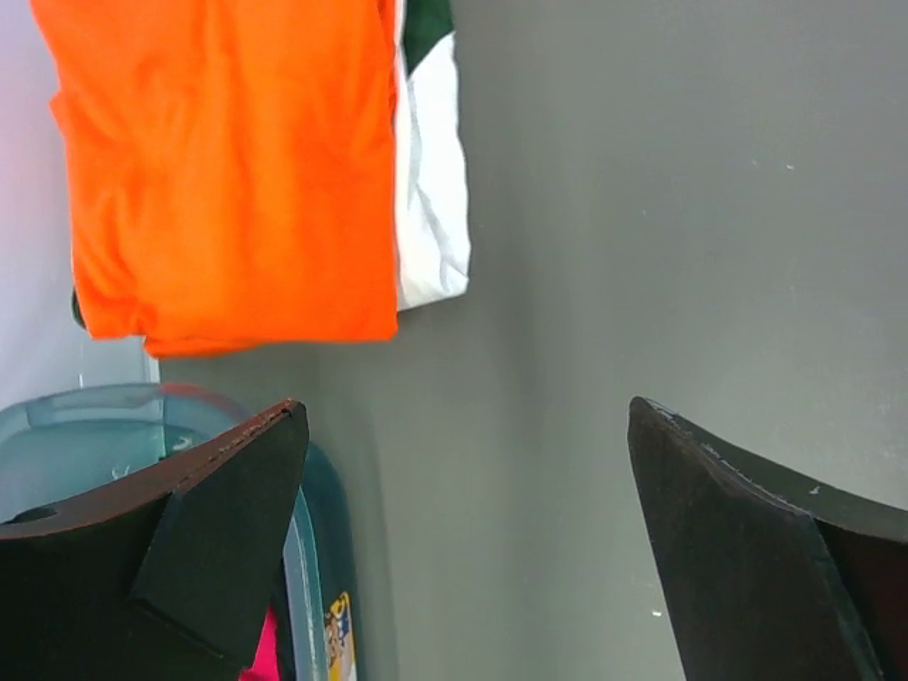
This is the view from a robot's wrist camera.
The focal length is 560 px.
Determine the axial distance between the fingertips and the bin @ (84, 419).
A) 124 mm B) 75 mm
B)
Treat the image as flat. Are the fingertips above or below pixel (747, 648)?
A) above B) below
A)
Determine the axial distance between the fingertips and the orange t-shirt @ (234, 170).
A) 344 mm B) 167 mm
B)
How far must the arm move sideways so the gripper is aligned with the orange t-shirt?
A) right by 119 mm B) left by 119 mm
B)
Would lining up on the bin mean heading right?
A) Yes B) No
B)
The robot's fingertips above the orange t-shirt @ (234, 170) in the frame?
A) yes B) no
B)
